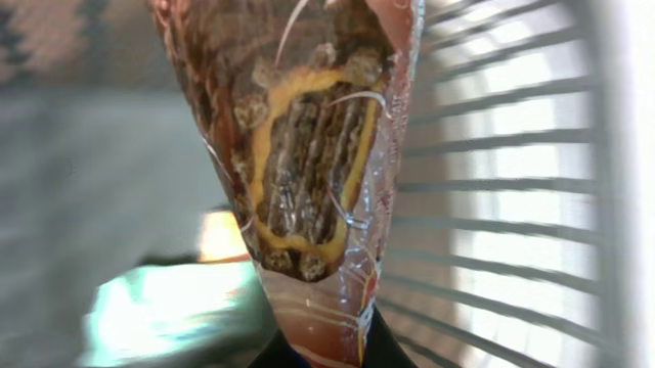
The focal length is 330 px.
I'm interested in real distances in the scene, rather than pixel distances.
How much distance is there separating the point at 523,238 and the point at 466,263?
56 millimetres

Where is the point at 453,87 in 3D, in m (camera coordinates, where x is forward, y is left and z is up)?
(0.286, -0.107, 0.084)

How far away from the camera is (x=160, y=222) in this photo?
0.294m

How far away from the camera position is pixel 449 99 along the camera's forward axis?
0.982 feet

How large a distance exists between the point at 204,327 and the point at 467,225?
0.840 ft

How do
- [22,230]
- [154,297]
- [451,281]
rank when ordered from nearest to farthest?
1. [22,230]
2. [154,297]
3. [451,281]

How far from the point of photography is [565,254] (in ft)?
0.801

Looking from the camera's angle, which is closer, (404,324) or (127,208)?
(127,208)

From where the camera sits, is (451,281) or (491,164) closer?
(491,164)

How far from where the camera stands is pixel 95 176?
0.267 m

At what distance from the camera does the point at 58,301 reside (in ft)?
0.811

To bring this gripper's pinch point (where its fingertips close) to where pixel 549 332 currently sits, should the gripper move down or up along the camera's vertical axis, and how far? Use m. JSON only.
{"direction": "down", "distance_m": 0.078}

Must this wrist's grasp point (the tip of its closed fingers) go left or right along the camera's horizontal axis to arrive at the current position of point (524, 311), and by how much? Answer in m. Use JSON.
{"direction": "right", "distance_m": 0.156}

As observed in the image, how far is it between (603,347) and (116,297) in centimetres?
36.7

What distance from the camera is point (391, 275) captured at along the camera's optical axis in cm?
34.7

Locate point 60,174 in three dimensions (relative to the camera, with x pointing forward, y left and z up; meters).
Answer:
(0.253, 0.207, 0.008)

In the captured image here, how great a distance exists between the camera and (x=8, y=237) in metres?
0.234

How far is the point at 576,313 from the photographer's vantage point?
24.0cm

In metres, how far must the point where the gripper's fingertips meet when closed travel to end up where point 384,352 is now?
0.039

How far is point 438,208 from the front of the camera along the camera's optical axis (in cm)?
31.9

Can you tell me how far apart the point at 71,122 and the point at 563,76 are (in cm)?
37.1

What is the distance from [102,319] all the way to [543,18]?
39.9cm

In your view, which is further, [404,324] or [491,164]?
[404,324]

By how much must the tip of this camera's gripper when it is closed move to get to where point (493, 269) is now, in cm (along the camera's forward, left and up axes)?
(18.9, -14.2, -3.9)

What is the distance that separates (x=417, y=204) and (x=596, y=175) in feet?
0.476

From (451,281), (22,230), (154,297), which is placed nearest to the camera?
(22,230)

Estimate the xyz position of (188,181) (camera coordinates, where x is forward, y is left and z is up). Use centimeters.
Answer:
(31.0, 13.2, 0.3)
